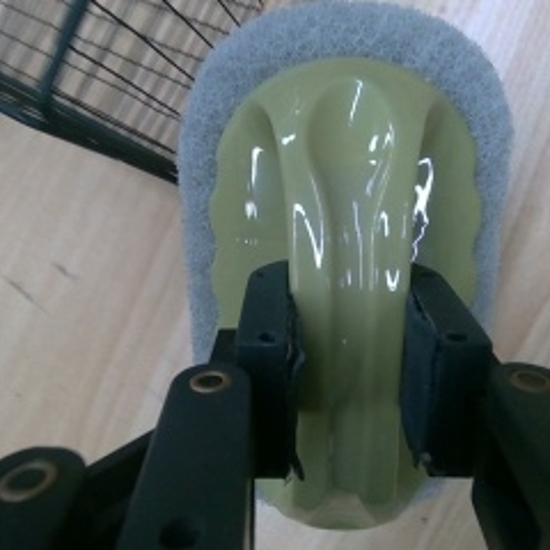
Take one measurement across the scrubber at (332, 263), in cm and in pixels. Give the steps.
True size ~ 7.5 cm
Edge pixels: (185, 249), (493, 280)
Apparent size = sqrt((493 - 185)**2 + (280 - 249)**2) = 310 px
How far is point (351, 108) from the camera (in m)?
0.088
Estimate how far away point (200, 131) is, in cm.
10.9
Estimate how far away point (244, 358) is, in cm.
7.6
